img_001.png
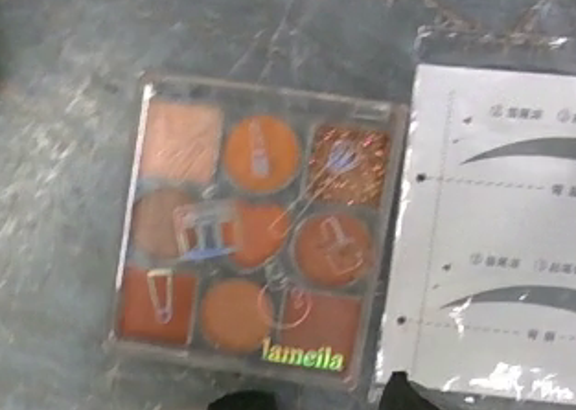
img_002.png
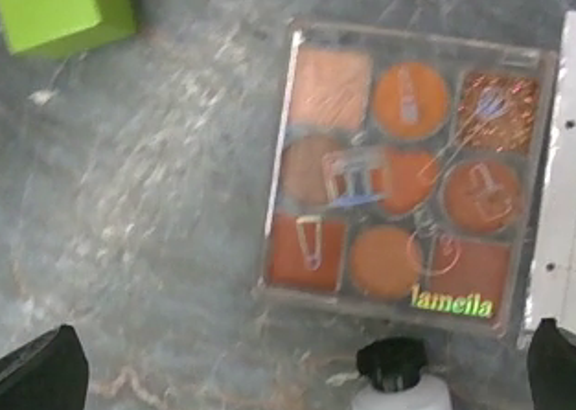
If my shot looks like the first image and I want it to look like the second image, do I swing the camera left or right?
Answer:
Left.
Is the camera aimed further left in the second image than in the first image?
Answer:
Yes.
